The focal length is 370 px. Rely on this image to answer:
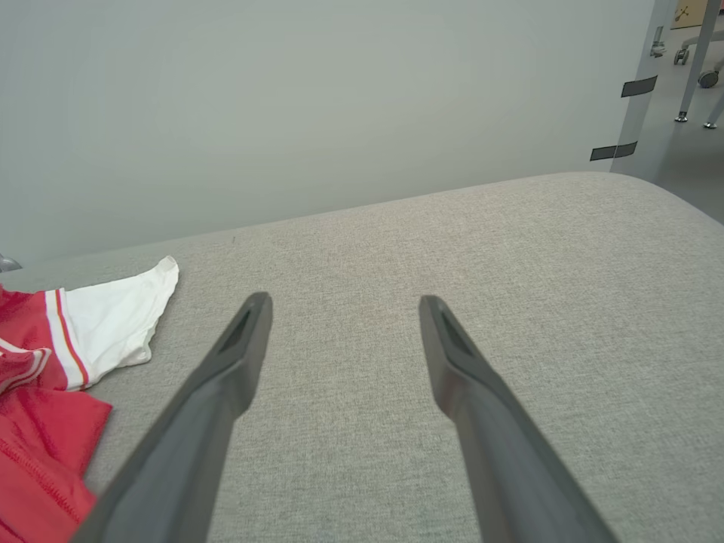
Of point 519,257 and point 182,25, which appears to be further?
point 182,25

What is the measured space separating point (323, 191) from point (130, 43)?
13.41 inches

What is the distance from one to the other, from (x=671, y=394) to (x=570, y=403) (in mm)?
55

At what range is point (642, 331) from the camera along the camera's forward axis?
24.3 cm

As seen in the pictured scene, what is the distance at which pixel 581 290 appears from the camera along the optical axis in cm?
27.6

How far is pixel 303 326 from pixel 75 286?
0.904 ft

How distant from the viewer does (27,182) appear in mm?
597

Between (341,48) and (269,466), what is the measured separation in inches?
19.48

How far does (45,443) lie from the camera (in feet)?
0.668

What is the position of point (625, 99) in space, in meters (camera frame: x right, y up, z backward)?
(0.375, 0.245, -0.542)

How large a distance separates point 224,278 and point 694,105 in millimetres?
1968

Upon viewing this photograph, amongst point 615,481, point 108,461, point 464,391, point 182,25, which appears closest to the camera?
point 464,391

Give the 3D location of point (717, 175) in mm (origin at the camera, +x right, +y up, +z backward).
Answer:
(1062, 288, -1143)

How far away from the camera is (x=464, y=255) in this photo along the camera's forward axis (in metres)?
0.321

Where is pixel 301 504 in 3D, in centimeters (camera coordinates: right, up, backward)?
(-3.1, -11.8, -18.4)

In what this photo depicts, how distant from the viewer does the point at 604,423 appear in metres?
0.200

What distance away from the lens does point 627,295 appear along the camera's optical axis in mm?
268

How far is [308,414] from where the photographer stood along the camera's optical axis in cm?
22.0

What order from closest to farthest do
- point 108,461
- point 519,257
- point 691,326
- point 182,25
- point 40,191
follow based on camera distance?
point 108,461 < point 691,326 < point 519,257 < point 182,25 < point 40,191

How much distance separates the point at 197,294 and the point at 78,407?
0.126m

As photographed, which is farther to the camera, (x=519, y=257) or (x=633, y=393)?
(x=519, y=257)

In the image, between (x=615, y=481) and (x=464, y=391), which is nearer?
(x=464, y=391)

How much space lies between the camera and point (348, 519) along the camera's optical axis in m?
0.177
